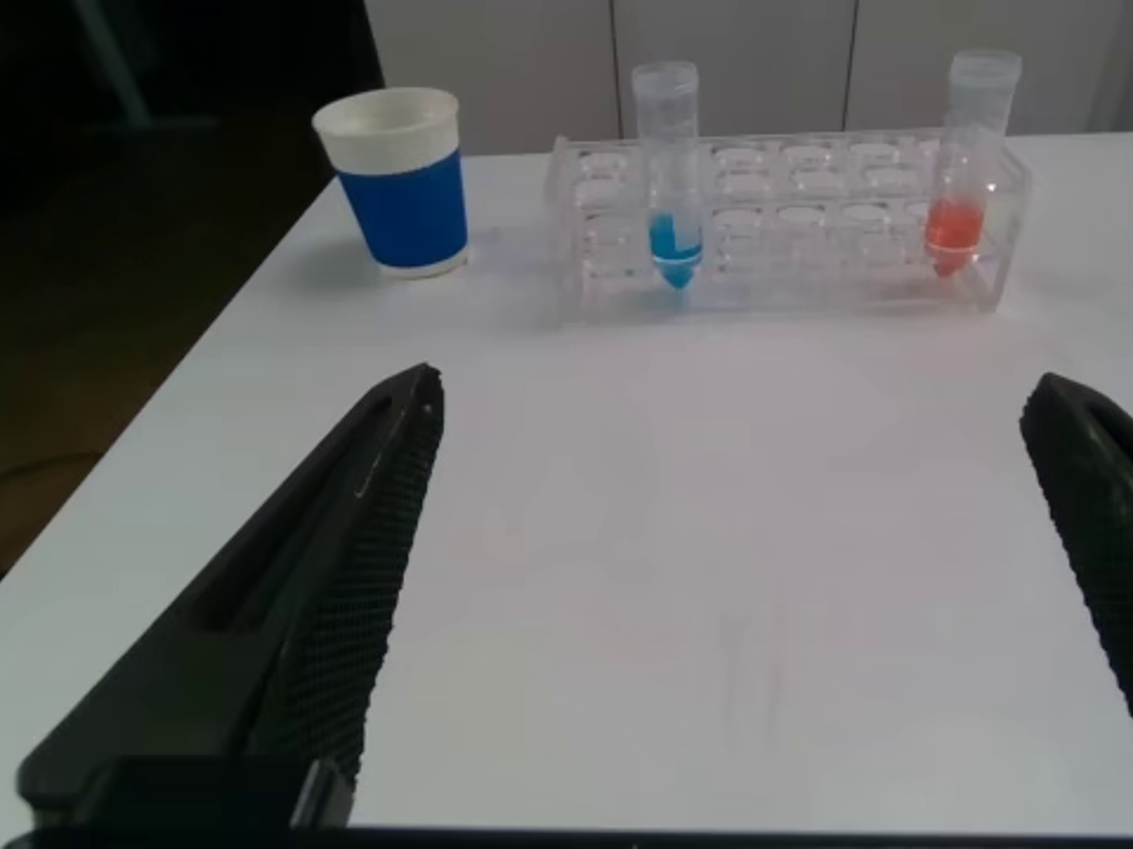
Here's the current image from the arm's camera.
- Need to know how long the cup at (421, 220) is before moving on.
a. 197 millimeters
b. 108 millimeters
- b
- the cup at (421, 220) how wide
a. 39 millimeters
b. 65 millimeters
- b
